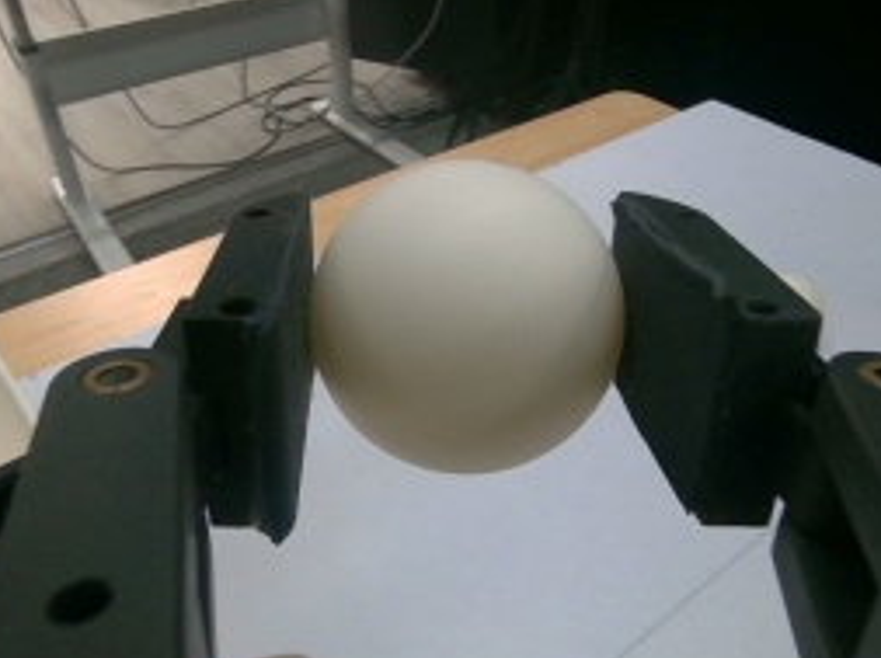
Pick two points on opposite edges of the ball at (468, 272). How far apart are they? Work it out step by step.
True size ≈ 4.5 cm
Opposite edges: (468, 161), (468, 471)
Size in the image = 471 - 161 = 310 px
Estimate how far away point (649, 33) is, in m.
1.563
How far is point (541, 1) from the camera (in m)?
1.732
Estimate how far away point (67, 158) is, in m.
1.725
